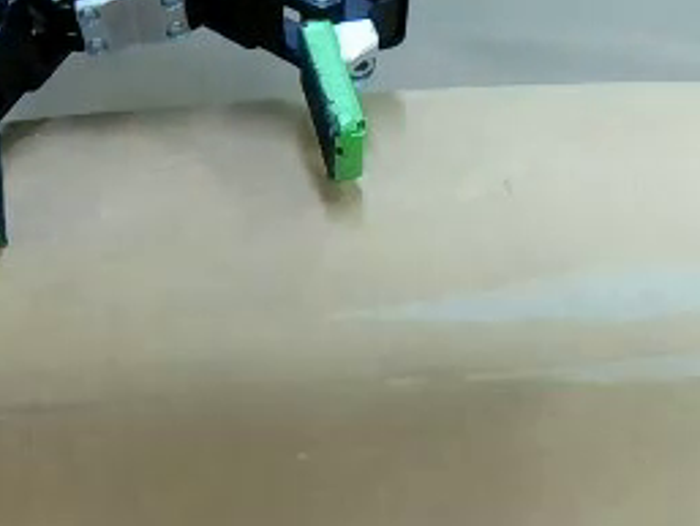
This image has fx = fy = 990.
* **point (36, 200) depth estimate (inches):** 9.8
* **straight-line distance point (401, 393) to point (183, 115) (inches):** 4.8
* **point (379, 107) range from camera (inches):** 11.3
